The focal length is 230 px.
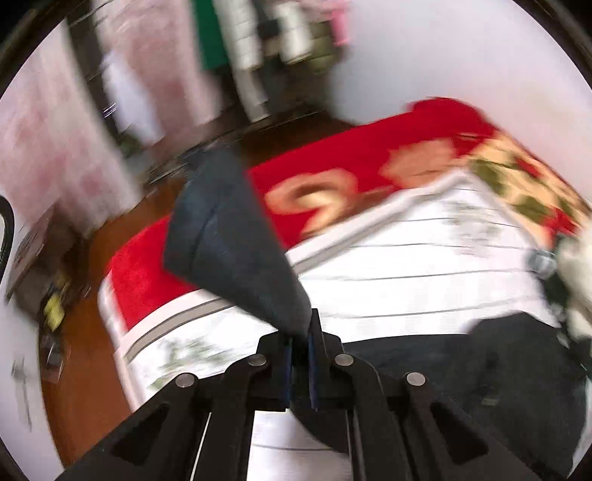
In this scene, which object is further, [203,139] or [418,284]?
[203,139]

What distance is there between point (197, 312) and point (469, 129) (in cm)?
89.4

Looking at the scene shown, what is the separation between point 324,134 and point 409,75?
2.231ft

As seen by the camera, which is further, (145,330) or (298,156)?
(298,156)

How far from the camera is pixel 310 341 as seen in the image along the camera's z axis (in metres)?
0.088

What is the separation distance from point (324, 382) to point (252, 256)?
4.9cm

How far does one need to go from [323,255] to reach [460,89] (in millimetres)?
1039

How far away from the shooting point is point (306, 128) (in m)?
1.451

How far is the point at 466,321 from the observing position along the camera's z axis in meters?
0.241

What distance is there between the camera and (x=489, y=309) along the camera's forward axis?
0.243 m

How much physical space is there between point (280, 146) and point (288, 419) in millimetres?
1368

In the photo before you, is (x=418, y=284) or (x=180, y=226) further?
(x=418, y=284)

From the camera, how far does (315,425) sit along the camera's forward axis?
0.170 metres

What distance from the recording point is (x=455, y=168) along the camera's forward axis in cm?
44.0

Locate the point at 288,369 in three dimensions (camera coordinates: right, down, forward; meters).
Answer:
(-0.003, 0.046, 0.074)

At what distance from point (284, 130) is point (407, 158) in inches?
46.62

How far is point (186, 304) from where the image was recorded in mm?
284

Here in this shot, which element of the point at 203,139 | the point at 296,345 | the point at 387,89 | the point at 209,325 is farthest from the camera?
the point at 203,139

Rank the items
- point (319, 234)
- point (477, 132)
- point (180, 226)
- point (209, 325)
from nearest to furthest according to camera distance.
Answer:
point (180, 226)
point (209, 325)
point (319, 234)
point (477, 132)

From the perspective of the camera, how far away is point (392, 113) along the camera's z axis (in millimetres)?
1091

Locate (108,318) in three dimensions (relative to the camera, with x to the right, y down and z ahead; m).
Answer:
(-0.360, 0.144, 0.318)

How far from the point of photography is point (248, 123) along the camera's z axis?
1.271 meters

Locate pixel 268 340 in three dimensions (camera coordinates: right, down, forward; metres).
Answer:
(-0.012, 0.042, 0.092)
